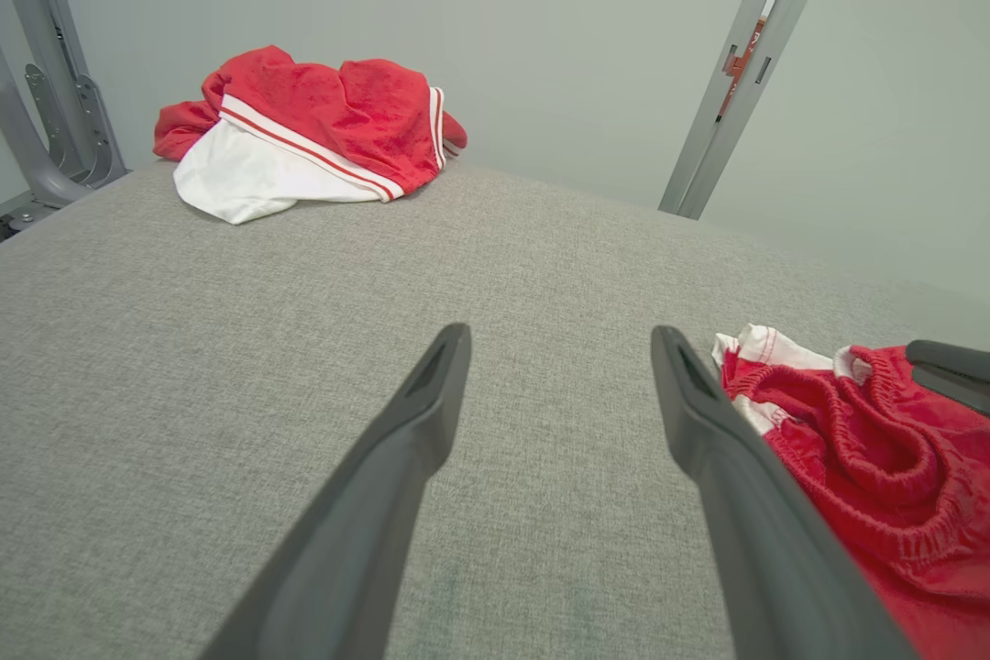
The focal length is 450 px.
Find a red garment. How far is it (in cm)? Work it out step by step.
Position in the image: (361, 108)
Edges: (204, 95), (464, 145)
Size in the image = sqrt((464 - 204)^2 + (145 - 95)^2) = 265 px
Real size: about 22.6 cm
Depth = focal length * real size / size in the image = 450 * 22.6 / 265 = 38.4 cm
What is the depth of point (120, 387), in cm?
18.5
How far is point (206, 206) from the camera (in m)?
0.280
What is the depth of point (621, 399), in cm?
23.3
